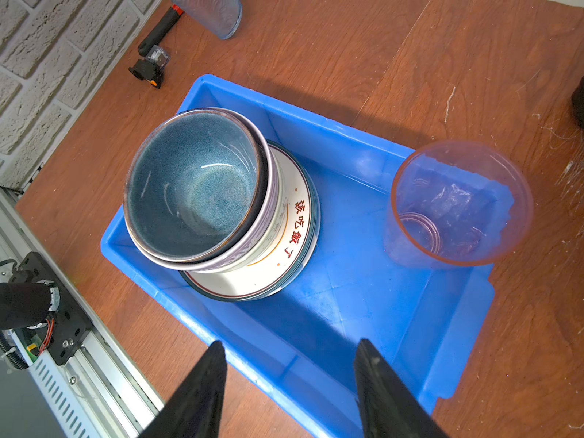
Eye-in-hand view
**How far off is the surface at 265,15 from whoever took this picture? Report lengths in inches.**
Looks like 17.4 in.

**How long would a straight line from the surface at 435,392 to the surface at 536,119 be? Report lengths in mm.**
Close to 323 mm.

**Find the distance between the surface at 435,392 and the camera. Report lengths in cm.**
18.5 cm from the camera.

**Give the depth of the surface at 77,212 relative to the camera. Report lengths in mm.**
Approximately 449 mm.

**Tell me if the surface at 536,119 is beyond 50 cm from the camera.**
no

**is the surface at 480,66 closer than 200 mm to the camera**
no

